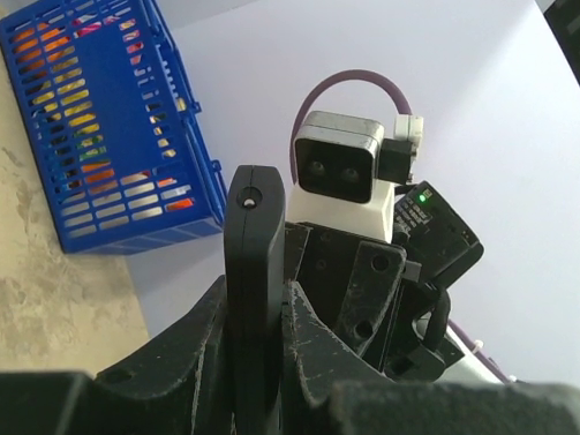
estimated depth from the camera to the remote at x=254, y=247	9 centimetres
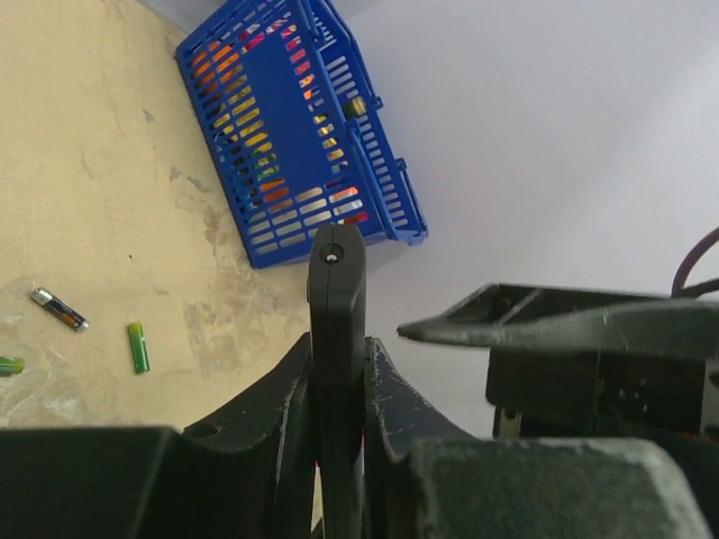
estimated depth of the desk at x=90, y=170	40 centimetres
